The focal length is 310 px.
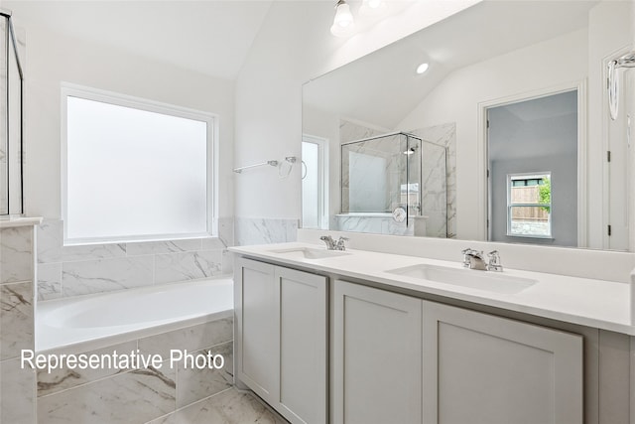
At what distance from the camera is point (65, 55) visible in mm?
2229

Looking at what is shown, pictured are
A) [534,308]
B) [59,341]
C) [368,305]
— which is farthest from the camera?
[59,341]

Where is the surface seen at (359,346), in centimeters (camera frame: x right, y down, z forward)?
(16, 52, 121)

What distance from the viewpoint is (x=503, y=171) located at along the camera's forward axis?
4.38 feet

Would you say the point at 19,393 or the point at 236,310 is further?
the point at 236,310

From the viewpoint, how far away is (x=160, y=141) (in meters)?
2.79

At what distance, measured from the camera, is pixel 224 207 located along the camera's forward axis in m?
3.10

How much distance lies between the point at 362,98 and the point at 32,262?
1880 mm

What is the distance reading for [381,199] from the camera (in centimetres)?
183

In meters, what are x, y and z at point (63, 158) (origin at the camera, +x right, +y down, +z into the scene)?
(-1.85, -0.39, 2.27)

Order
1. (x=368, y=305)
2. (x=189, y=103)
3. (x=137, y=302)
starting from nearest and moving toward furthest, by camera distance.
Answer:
1. (x=368, y=305)
2. (x=137, y=302)
3. (x=189, y=103)

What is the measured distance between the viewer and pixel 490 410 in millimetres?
865

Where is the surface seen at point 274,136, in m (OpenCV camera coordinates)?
(-0.37, -0.64, 2.64)

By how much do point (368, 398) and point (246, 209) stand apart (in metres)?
2.12

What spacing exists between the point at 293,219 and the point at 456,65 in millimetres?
1495

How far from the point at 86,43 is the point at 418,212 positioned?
266cm

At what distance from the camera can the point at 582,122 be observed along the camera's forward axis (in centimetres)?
114

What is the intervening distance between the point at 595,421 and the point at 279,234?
2.11 meters

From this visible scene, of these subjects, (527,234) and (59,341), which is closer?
(527,234)

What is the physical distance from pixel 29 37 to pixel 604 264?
3.40m

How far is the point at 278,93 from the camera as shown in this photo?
8.60 ft

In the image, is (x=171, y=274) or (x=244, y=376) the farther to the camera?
(x=171, y=274)

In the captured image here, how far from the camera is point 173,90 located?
2748 millimetres
